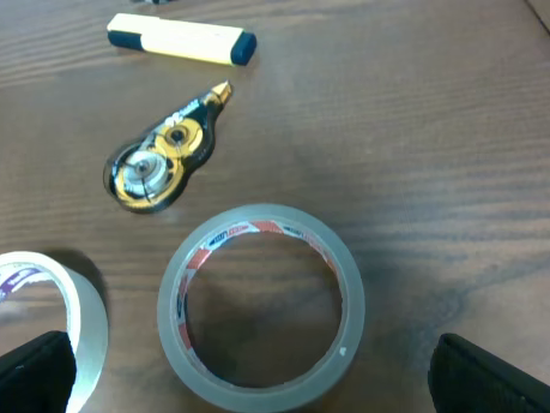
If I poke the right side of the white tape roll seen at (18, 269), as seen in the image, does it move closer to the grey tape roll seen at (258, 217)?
no
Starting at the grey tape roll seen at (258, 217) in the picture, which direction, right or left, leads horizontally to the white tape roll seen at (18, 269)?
left
